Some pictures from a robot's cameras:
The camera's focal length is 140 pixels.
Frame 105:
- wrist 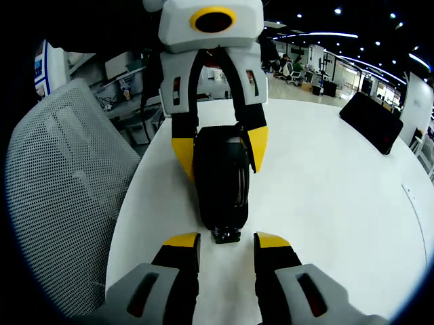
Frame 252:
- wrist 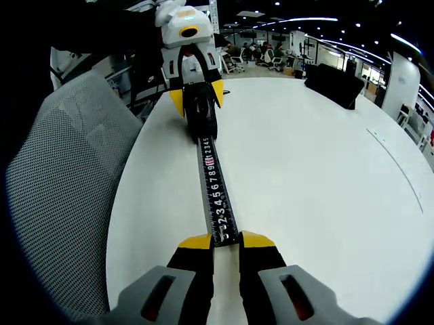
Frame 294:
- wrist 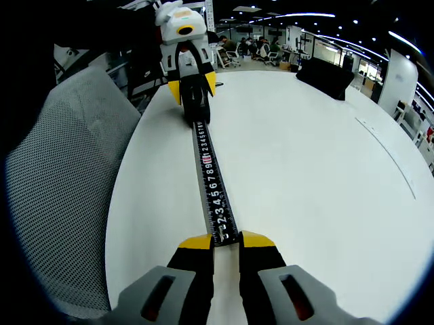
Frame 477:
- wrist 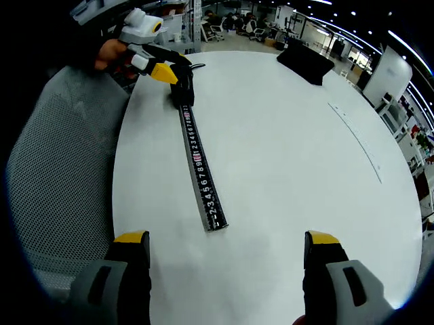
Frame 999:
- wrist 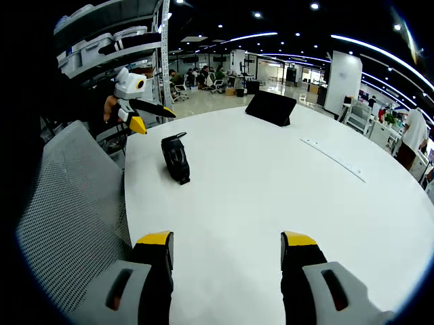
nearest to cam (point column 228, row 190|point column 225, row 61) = point column 228, row 190
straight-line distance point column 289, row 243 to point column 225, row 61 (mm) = 6640
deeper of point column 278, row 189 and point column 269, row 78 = point column 269, row 78
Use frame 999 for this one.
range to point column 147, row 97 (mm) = 1054
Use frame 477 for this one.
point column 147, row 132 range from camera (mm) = 240
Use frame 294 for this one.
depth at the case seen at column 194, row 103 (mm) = 218
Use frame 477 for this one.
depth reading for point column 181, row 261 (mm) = 144
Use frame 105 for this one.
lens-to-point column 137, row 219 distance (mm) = 148
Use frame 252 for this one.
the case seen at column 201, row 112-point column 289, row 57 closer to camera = case seen at column 201, row 112
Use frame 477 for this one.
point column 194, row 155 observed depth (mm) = 207
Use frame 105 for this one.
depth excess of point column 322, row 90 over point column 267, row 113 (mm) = 2615
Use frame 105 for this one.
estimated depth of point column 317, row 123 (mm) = 317
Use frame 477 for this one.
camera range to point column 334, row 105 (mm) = 343
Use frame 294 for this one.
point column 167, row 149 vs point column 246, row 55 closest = point column 167, row 149
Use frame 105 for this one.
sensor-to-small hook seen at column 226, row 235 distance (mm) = 122
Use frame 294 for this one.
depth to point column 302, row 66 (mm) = 435
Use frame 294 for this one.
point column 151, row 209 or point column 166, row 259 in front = point column 166, row 259
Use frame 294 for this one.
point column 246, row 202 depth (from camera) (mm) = 149
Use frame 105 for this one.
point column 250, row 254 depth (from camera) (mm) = 118
